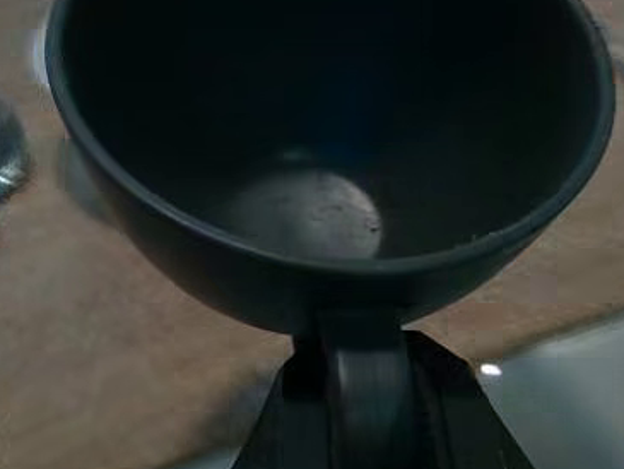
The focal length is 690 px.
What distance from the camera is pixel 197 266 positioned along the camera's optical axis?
0.092m

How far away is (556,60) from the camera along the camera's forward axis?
120 millimetres

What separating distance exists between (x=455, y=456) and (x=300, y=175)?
0.099 metres

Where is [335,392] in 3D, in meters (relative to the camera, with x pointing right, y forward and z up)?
(0.003, 0.084, -0.020)

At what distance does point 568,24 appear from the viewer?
0.385ft

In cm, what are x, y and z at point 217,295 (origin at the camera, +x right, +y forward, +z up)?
(-1.4, 10.0, -0.9)

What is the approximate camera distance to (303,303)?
3.67 inches

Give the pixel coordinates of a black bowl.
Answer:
(327, 88)

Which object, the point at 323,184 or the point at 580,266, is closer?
the point at 323,184

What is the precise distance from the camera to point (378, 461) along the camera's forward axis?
0.084 metres

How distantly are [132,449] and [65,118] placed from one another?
13.8cm

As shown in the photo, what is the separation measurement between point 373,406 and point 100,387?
0.158 m

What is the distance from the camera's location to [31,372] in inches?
8.89

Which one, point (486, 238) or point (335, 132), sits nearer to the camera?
point (486, 238)

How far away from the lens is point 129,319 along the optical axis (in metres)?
0.242

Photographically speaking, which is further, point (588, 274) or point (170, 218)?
point (588, 274)

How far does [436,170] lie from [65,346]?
0.487ft

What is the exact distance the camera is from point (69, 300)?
0.250m
